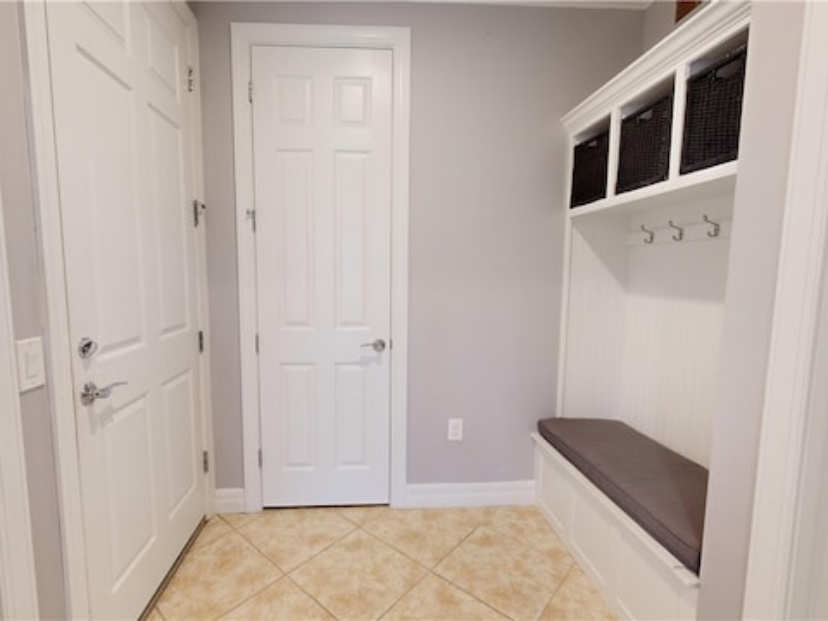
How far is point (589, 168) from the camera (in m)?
1.955
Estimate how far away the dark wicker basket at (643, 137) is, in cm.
155.9
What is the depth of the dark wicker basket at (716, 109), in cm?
122.1
